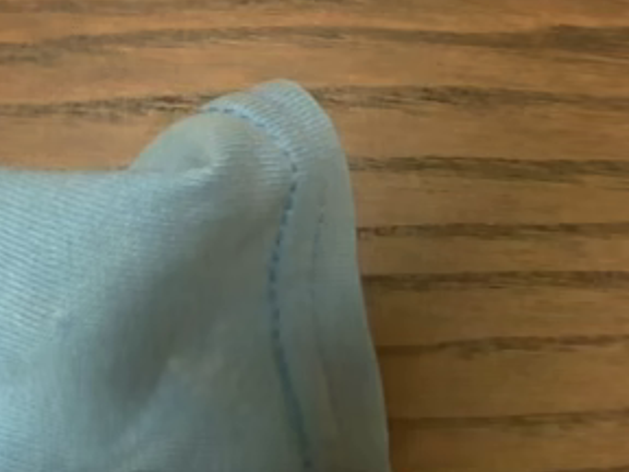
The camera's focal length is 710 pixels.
**Question:** From the camera, how far is point <555, 202>? Reply in plain English.
**Answer:** The depth is 12.2 centimeters.

**Question:** From the camera, how far is point <169, 99>? Reply in plain English.
**Answer:** The depth is 11.6 centimeters.

**Question:** From the camera, how far is point <579, 370>? Reply in plain English.
**Answer:** The depth is 11.9 centimeters.

